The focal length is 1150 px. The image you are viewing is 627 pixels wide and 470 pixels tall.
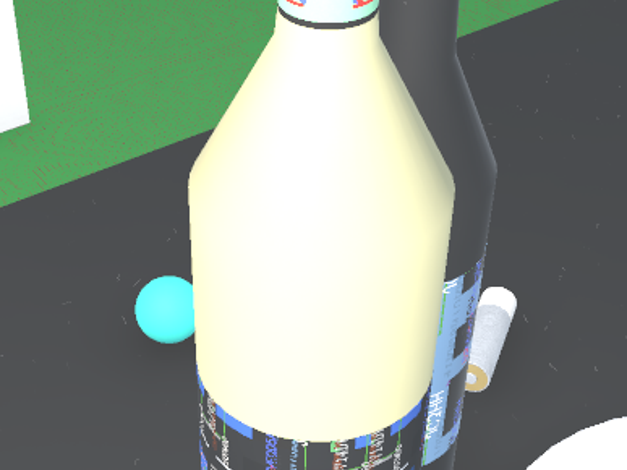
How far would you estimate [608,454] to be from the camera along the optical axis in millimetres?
580

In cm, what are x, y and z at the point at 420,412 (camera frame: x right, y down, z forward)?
(3.8, 6.4, 41.7)

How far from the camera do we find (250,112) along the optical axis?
0.352 m

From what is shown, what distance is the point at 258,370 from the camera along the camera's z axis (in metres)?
0.380

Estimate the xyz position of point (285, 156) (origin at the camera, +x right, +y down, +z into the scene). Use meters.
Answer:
(-0.008, -0.023, 0.344)

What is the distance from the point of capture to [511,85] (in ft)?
2.994

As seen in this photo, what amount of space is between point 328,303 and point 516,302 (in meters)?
0.340

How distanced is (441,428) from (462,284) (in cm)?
8.5

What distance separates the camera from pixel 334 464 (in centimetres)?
40.1

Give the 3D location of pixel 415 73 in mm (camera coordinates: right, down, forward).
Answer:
(38, -60, 435)

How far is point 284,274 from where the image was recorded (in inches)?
13.86

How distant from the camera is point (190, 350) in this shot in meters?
0.656

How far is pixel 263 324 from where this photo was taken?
36.7cm

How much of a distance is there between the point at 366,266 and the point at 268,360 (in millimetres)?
50

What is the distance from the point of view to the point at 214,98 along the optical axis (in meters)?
2.690
